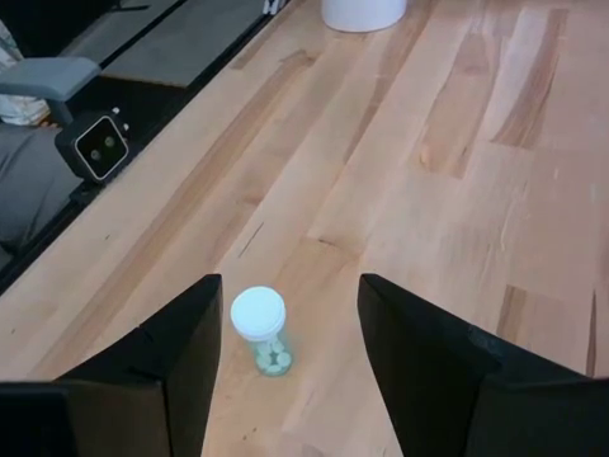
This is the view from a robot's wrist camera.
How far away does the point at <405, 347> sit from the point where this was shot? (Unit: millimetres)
The distance from the camera to the point at <405, 347> is 83 millimetres.
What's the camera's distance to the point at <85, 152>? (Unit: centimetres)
In camera coordinates, the point at <85, 152> has a depth of 32.9 centimetres.
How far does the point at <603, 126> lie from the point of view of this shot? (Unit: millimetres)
In camera coordinates, the point at <603, 126> has a depth of 350 millimetres.
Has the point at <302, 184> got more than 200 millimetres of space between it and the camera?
yep
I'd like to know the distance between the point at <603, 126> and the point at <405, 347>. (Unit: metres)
In the real scene, the point at <603, 126> and the point at <405, 347> are separated by 0.359 metres, point to point.
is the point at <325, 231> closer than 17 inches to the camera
yep
